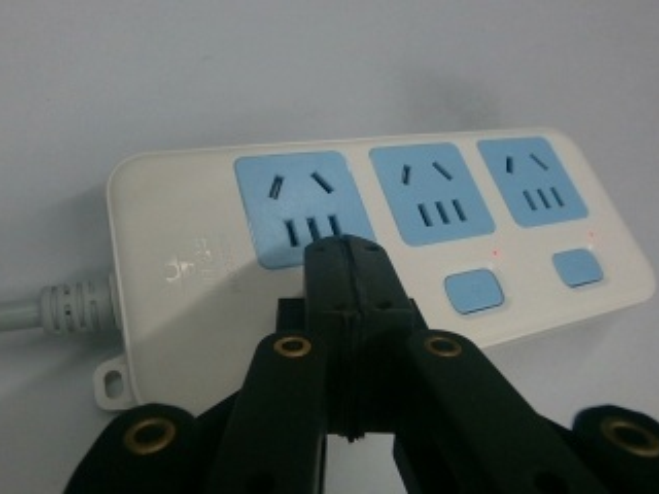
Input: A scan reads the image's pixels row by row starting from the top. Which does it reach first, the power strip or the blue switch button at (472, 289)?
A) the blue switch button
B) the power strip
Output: B)
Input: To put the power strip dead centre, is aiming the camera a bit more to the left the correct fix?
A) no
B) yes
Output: A)
